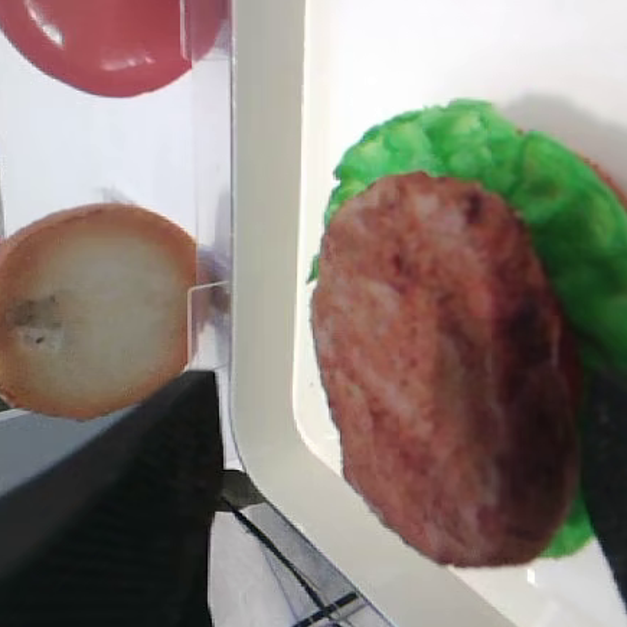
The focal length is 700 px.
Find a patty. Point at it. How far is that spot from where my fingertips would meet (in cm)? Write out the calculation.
Where the fingertips would meet: at (400, 414), depth ≈ 12.2 cm
Patty: at (436, 314), depth ≈ 13.6 cm
Forward = object depth - fingertip depth = 13.6 - 12.2 = 1.4 cm
Right of the fingertips ≈ 0.7 cm
Down from the fingertips ≈ -1.6 cm
Straight-line distance = √(forward² + right² + down²) = √(1.4² + 0.7² + (-1.6)²) = 2.2 cm
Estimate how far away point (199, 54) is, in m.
0.257
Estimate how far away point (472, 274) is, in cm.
13.3
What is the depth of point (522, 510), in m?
0.131
